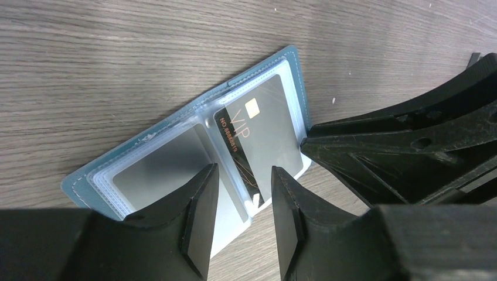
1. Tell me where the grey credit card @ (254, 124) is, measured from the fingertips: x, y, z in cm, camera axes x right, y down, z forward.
(0.7, -3.0, 2.1)
